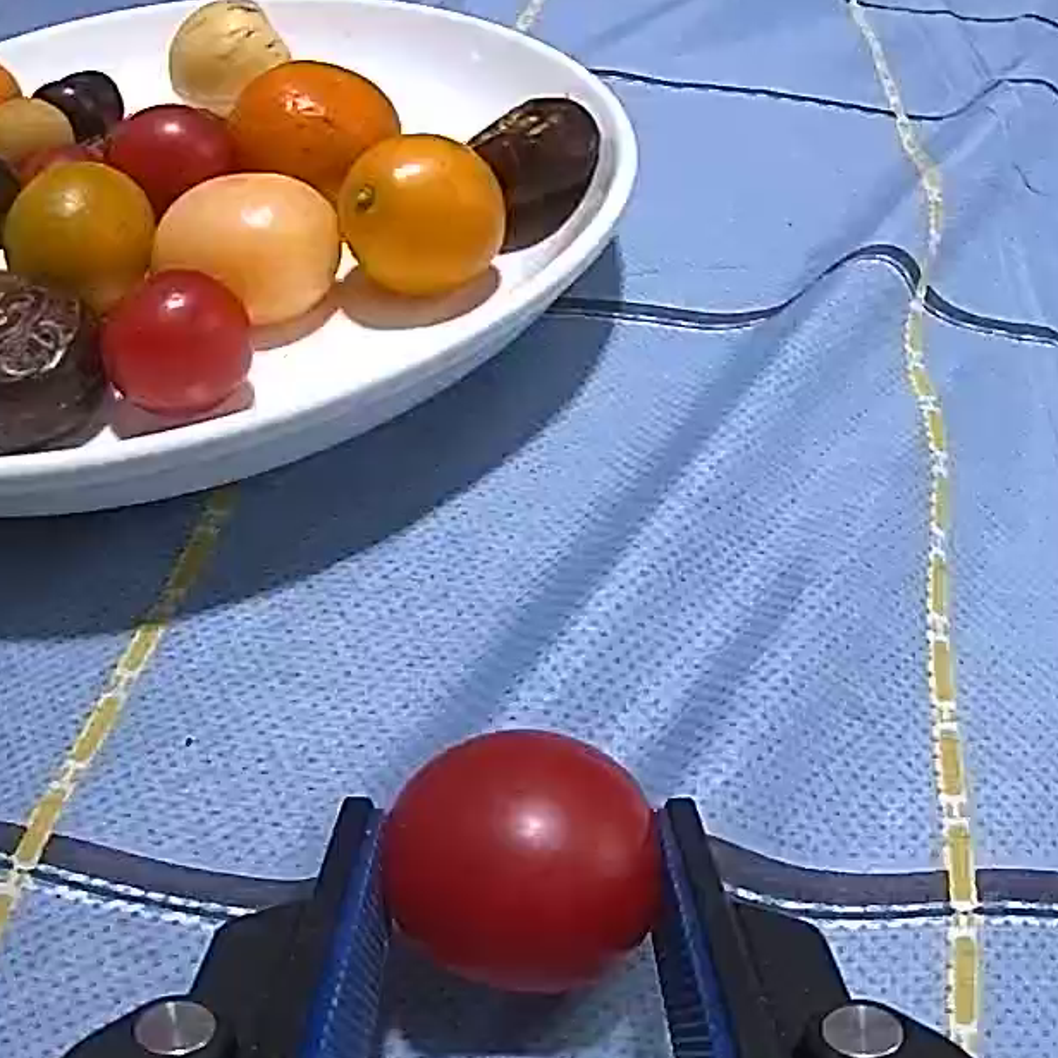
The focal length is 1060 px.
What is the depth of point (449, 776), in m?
0.115
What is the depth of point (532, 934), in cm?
10.6
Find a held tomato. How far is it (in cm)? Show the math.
Position in the image: (520, 861)
Endpoints: (382, 862), (661, 862)
Size in pixels = 661 - 382 = 279 px
Physical size: about 3.0 cm
Depth = focal length * physical size / size in pixels = 1060 * 3.0 / 279 = 11.4 cm
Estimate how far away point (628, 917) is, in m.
0.108
